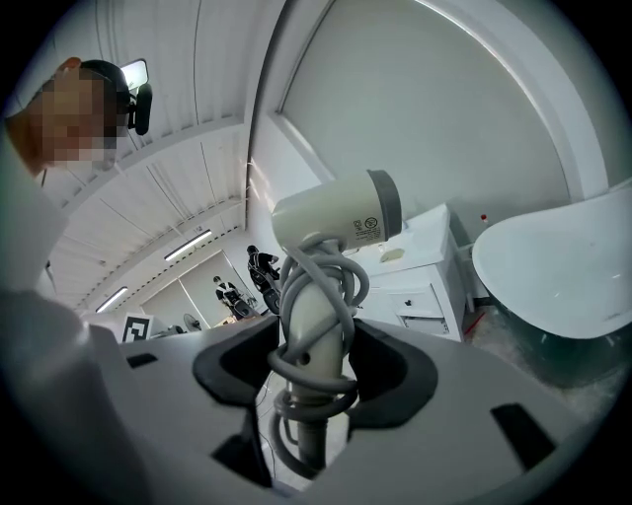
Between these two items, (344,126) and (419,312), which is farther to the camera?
(344,126)

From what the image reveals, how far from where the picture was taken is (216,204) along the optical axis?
2887 mm

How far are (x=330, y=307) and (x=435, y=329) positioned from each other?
0.969 meters

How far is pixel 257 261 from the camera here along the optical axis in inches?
81.04

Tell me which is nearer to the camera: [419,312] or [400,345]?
[400,345]

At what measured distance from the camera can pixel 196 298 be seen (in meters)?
3.736

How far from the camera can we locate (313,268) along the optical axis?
0.091m

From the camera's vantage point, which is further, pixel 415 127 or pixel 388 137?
pixel 388 137

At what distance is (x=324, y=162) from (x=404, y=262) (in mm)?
1296

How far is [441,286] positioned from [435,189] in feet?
2.327

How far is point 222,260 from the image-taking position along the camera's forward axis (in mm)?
4331

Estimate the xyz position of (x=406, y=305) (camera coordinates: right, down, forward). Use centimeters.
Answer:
(49.5, 31.1, 70.2)

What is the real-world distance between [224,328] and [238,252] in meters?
5.111

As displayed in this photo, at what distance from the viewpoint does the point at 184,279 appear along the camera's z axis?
371.1 centimetres

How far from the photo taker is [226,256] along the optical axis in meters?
4.379

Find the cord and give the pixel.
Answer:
(316,326)

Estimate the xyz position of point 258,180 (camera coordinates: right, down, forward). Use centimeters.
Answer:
(-99.9, -118.9, 241.8)

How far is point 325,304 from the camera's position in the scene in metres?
0.092
